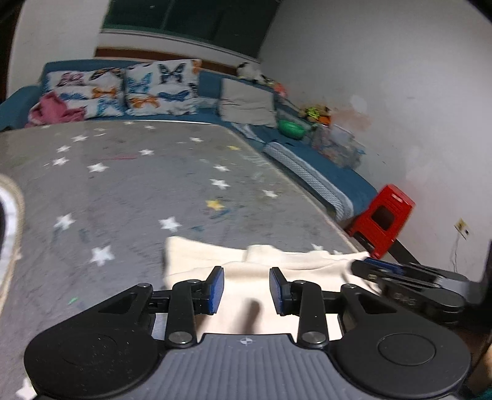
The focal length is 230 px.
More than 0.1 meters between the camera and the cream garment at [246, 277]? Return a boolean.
true

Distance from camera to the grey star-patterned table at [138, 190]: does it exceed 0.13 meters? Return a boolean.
true

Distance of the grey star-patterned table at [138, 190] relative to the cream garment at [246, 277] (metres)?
about 0.18 meters

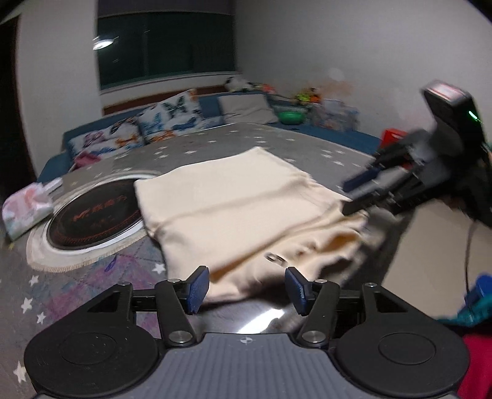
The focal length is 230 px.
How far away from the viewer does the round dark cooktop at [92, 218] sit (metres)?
about 0.32 meters

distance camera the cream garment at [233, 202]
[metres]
about 0.29 meters

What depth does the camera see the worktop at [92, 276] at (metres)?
about 0.21 meters

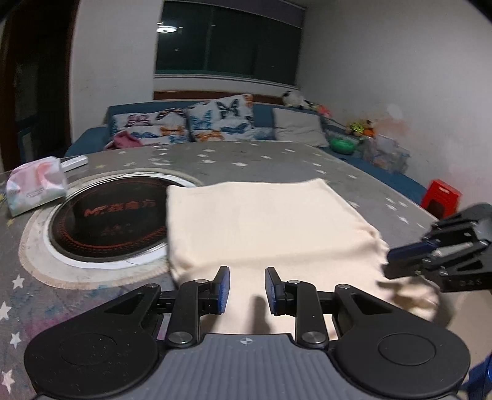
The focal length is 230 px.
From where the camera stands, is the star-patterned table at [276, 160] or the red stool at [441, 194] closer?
the star-patterned table

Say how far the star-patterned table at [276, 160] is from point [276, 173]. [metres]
about 0.09 meters

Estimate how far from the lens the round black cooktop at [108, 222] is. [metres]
about 0.26 meters

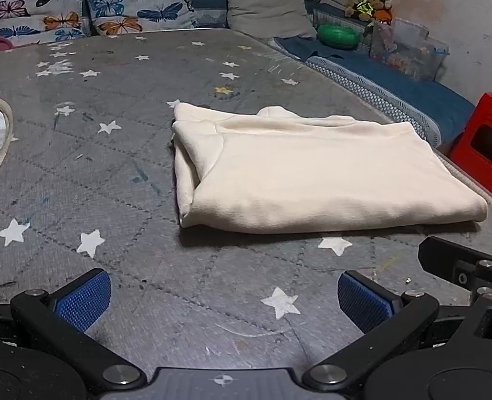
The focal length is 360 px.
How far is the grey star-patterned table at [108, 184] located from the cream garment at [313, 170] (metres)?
about 0.16 meters

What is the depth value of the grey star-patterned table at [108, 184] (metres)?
about 0.25 meters

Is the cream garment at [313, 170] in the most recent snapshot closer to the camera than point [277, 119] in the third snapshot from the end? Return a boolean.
true

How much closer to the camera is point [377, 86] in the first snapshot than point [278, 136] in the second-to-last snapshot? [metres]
0.56 meters

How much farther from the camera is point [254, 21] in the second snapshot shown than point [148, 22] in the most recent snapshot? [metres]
0.57 meters

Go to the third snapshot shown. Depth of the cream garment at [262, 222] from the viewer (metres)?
about 0.29 meters

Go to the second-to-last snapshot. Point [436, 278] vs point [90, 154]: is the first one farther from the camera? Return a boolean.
false

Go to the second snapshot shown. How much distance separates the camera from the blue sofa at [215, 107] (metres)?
about 2.13 meters

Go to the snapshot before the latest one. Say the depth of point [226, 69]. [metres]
about 2.41 meters

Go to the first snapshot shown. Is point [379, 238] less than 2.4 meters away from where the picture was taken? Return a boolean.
true

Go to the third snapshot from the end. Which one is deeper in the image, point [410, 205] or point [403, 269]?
point [403, 269]

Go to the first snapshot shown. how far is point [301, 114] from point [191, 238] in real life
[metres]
about 2.13 meters

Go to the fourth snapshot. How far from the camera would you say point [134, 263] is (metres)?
about 0.20 meters

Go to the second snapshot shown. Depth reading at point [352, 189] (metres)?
about 0.27 meters

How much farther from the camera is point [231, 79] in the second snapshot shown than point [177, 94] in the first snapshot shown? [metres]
0.74 meters

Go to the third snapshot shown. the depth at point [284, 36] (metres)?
about 2.40 meters

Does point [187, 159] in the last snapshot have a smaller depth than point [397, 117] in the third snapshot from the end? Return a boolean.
true

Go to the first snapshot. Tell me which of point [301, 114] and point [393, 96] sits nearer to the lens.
point [393, 96]

